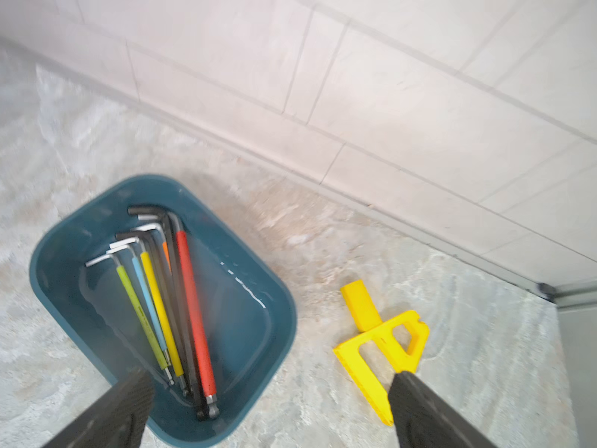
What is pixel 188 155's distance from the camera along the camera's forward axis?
1.253 feet

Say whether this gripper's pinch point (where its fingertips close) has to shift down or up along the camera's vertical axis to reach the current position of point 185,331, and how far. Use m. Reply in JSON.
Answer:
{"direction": "down", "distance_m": 0.054}

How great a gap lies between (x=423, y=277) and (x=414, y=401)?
358mm

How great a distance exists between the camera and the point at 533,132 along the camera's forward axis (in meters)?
0.315

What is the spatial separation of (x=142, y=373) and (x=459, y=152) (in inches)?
15.60

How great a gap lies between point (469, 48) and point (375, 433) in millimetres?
386

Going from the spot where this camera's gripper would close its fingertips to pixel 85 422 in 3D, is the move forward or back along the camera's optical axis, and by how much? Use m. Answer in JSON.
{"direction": "back", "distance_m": 0.035}

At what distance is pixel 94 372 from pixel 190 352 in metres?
0.102

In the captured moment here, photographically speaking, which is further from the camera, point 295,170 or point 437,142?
point 295,170

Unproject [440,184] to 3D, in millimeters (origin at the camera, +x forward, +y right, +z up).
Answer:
(395, 204, 52)

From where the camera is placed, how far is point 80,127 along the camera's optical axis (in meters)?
0.349

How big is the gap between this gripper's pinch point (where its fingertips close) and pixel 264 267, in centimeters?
17.6

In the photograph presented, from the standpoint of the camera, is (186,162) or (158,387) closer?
(158,387)

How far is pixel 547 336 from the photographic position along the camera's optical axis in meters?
0.420

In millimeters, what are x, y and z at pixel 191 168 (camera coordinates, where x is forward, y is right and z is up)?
(372, -166, 78)

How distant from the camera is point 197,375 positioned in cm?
24.4

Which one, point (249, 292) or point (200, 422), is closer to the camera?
point (200, 422)

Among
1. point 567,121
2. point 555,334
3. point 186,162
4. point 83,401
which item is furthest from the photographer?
point 555,334

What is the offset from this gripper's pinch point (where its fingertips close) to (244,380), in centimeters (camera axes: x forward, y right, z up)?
(16.9, -4.9, -10.4)

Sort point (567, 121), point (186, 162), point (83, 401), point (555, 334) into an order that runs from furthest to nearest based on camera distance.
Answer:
point (555, 334)
point (186, 162)
point (567, 121)
point (83, 401)

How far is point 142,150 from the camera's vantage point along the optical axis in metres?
0.364

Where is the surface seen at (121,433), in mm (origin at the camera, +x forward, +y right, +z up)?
(66, -52, -57)

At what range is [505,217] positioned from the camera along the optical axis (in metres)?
0.415

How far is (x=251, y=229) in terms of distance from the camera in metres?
0.357

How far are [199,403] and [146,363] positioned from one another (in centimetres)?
7.0

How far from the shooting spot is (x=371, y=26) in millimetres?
260

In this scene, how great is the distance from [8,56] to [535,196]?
0.787 metres
